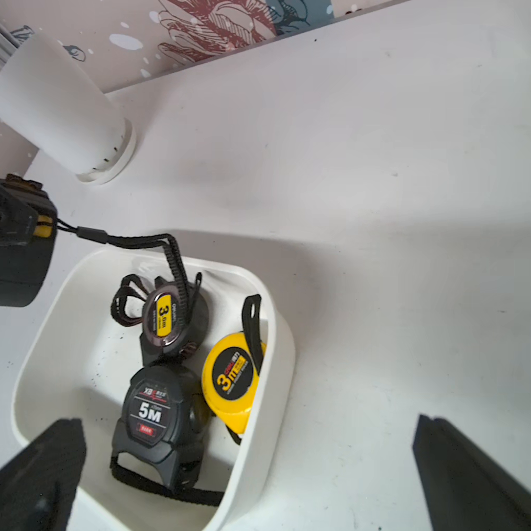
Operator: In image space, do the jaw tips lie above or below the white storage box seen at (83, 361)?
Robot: below
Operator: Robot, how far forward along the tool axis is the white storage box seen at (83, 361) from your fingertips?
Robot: about 20.8 centimetres
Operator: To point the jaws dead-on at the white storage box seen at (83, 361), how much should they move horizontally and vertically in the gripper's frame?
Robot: left 17.2 centimetres; down 18.5 centimetres
